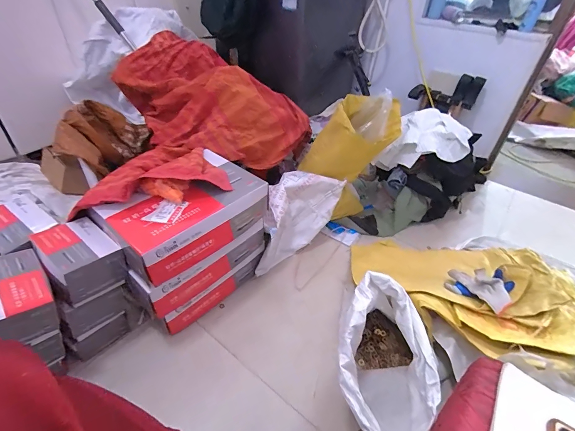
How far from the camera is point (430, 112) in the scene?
125.0 centimetres

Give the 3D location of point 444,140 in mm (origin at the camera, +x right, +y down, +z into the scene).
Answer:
(605, -287, 1194)

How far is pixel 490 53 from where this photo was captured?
4.352 ft

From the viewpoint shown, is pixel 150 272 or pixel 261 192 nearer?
pixel 150 272

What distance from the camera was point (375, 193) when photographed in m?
1.58

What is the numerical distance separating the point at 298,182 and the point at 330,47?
896 mm

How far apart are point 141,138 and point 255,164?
405mm

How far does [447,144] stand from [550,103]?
1.42 metres

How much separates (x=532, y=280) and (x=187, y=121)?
119.8 centimetres

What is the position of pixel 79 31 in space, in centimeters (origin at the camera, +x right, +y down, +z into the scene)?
(-68.2, -60.3, 102.0)

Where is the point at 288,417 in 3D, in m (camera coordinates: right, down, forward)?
(0.004, 0.519, 0.796)

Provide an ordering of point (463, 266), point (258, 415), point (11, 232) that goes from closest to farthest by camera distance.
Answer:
point (11, 232) → point (258, 415) → point (463, 266)

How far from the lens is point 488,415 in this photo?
39.9cm

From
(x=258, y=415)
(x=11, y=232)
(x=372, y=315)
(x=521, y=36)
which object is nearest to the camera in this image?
(x=11, y=232)

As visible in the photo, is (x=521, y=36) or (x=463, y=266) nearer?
(x=463, y=266)

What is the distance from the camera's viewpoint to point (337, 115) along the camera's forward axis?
1025mm

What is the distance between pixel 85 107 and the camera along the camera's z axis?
2.747ft

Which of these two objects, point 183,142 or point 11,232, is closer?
point 11,232

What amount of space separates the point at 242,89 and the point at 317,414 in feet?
3.37

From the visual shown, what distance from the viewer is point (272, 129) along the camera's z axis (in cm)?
116.8

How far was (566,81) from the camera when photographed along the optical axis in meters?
1.97

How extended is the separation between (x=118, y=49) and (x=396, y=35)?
1320mm

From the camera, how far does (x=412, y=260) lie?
1093mm
